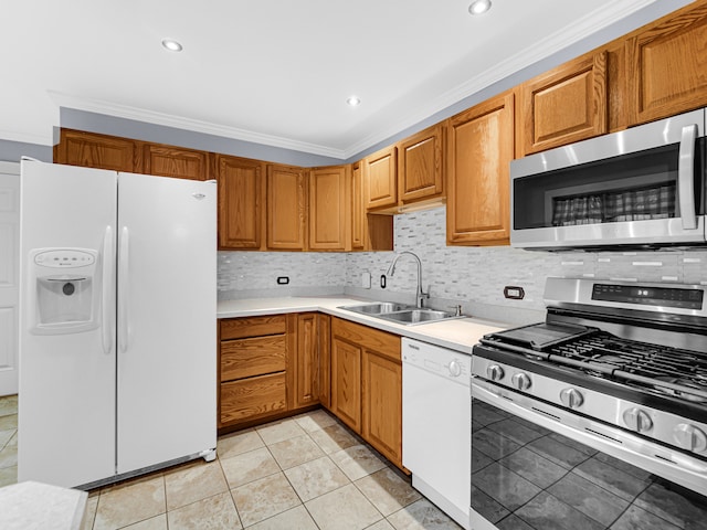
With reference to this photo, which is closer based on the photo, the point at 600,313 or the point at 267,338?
the point at 600,313

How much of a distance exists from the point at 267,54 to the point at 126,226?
1.27 meters

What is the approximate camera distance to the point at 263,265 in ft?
10.9

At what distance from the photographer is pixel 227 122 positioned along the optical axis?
2916 millimetres

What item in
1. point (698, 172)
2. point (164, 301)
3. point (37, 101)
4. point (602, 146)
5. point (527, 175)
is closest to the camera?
point (698, 172)

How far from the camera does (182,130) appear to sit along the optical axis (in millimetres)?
2883

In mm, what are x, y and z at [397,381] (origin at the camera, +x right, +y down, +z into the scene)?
(250, 667, 2004)

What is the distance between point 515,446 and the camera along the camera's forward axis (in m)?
1.34

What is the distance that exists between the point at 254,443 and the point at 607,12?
10.3ft

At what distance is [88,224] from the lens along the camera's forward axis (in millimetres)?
1877

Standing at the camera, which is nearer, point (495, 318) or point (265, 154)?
point (495, 318)

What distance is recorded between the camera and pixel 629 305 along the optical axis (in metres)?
1.51

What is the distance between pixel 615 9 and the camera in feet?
5.22

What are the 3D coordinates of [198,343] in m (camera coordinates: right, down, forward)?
(-0.97, 0.49, 2.18)

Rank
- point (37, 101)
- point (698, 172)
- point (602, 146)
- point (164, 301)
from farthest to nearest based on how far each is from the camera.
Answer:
point (37, 101), point (164, 301), point (602, 146), point (698, 172)

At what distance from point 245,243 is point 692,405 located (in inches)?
108

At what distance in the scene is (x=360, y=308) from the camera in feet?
9.48

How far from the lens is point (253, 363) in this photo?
2582 millimetres

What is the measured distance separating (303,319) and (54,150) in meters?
2.09

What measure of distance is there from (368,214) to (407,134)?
2.42 feet

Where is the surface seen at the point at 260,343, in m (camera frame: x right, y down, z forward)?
(-0.69, 0.59, 2.60)

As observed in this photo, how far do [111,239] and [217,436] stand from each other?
4.90 ft

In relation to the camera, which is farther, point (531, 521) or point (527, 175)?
point (527, 175)
